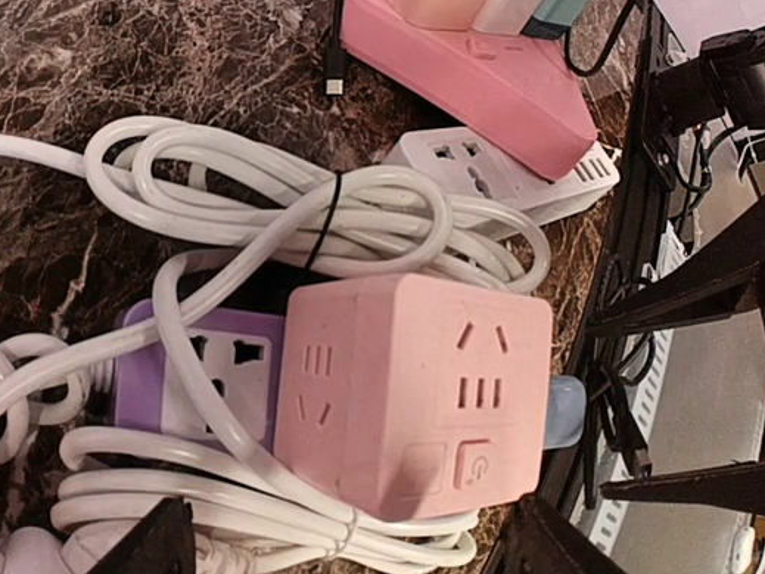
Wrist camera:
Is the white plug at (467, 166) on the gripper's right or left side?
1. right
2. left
1

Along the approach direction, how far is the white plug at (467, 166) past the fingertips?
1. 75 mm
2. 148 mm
2

